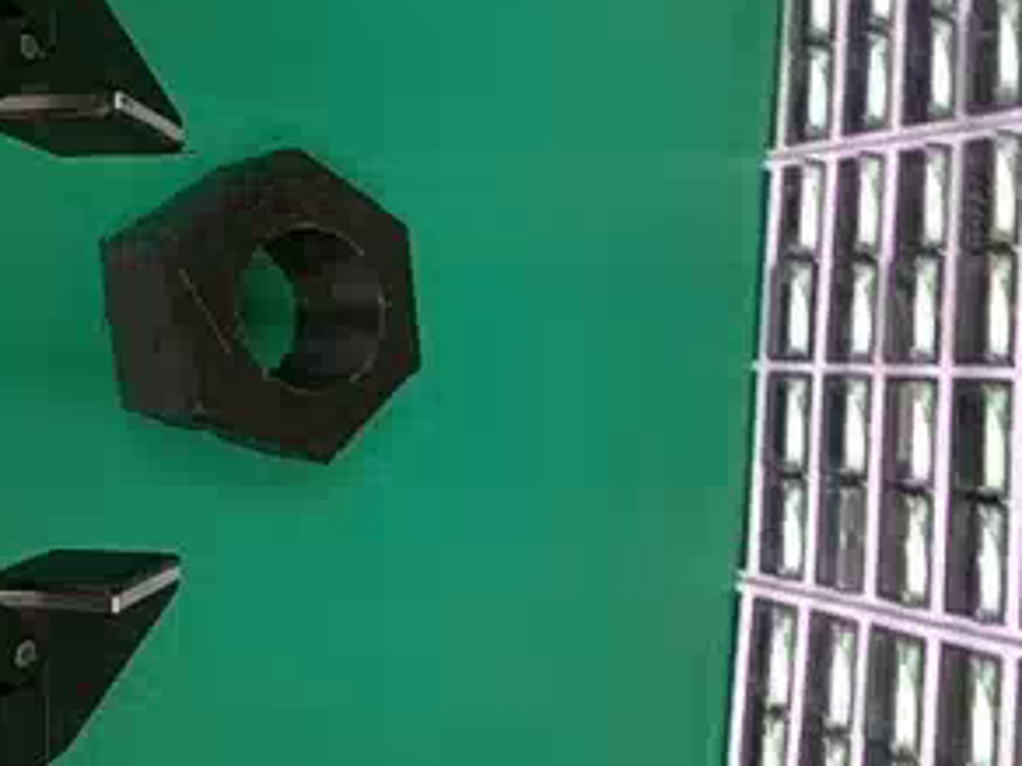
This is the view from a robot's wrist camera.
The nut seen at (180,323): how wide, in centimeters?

The true width of the nut seen at (180,323) is 9.2cm.

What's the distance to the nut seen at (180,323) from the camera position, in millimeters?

In this image, the depth of the nut seen at (180,323) is roughly 204mm.

